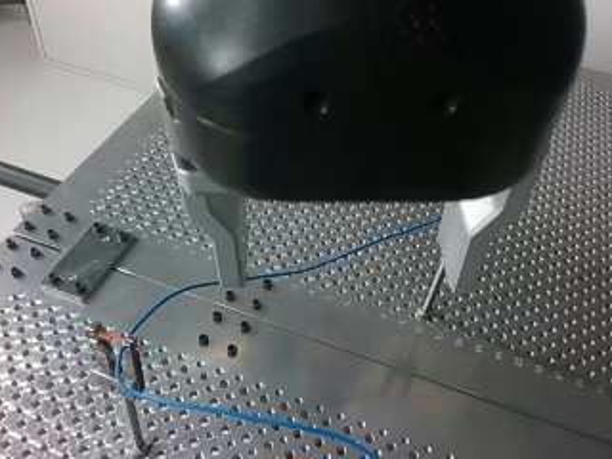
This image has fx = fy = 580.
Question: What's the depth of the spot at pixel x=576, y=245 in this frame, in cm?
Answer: 71

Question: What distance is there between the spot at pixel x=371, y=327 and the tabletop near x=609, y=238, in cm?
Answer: 34

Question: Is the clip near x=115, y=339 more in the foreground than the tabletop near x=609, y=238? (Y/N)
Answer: Y

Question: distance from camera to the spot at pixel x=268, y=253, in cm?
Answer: 65

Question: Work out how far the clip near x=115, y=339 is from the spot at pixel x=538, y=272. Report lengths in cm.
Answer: 49

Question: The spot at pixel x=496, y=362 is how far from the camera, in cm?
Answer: 58

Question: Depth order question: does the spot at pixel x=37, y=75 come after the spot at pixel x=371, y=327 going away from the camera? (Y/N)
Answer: Y

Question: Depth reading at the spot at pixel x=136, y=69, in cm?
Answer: 198

